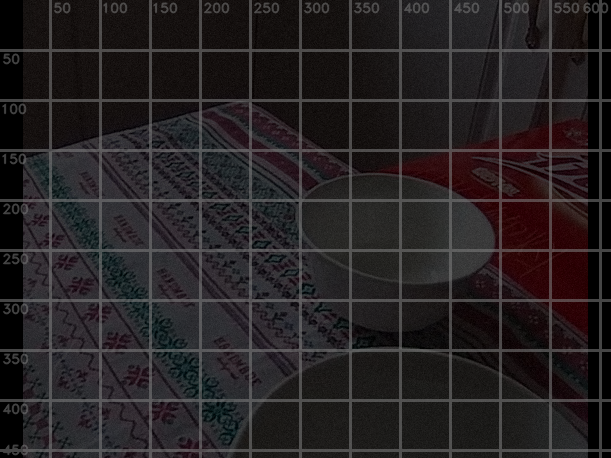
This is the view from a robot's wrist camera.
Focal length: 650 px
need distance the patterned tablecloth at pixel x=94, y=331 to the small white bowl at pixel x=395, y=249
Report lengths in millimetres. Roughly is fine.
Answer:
About 187 millimetres.
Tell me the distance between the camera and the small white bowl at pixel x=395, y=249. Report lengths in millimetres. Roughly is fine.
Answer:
Its depth is about 399 millimetres.
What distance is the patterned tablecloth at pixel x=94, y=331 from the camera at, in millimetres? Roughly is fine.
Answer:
Roughly 343 millimetres from the viewpoint.
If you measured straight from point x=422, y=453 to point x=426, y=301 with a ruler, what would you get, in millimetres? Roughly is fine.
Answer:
Looks like 157 millimetres.
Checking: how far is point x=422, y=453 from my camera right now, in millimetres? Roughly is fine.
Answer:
Around 169 millimetres.
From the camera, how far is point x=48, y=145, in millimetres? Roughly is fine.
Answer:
1081 millimetres from the camera.
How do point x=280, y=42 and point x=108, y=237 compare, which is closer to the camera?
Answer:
I'd say point x=108, y=237.
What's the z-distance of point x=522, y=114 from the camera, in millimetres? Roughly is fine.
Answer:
Roughly 840 millimetres from the viewpoint.
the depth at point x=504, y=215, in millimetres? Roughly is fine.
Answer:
490 millimetres, roughly.
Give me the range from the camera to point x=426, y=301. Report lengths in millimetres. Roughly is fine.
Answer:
Its depth is about 321 millimetres.
